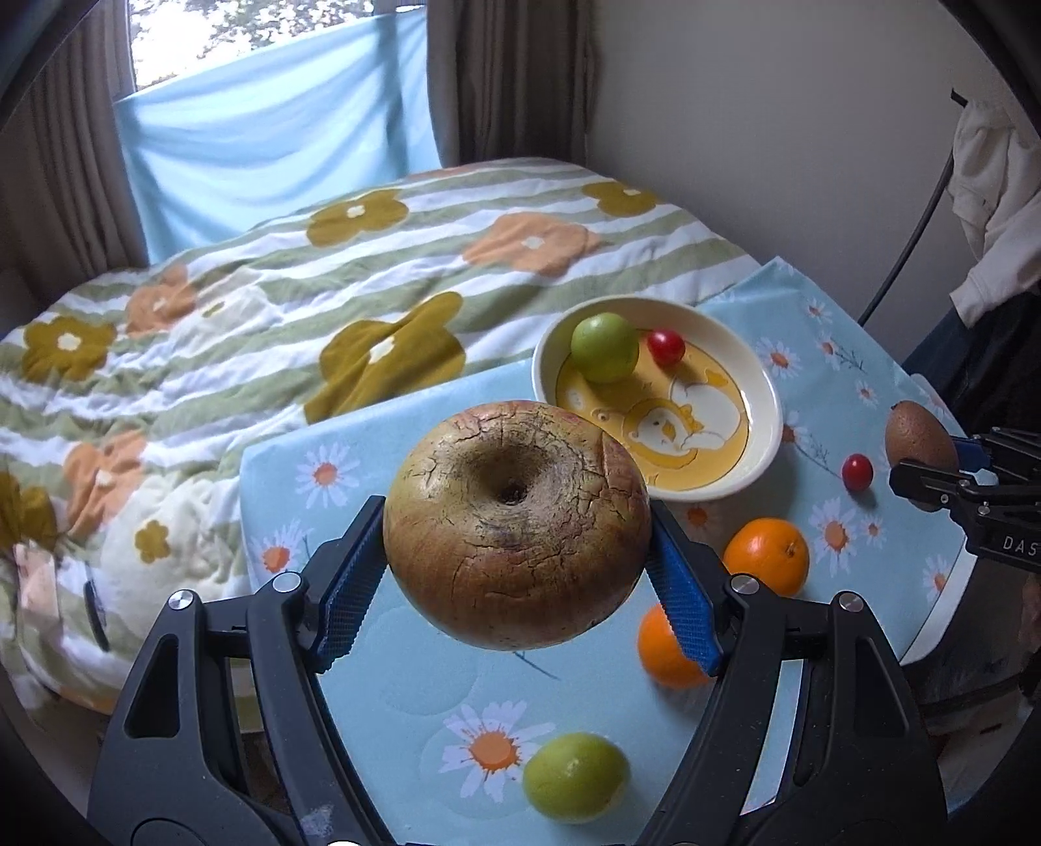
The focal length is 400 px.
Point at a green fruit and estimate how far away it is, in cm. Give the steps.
Position in the image: (605, 341)
Opposite edges: (605, 312), (605, 382)
Span in pixels = 382 - 312 = 70 px
Actual span ≈ 5.2 cm
Distance from the camera = focal length · actual span / span in pixels = 400 · 5.2 / 70 = 29.7 cm
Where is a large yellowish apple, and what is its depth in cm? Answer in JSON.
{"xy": [518, 512], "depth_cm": 8.6}
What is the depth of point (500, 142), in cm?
124.6
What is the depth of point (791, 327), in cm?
38.7
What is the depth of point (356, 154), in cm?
114.1
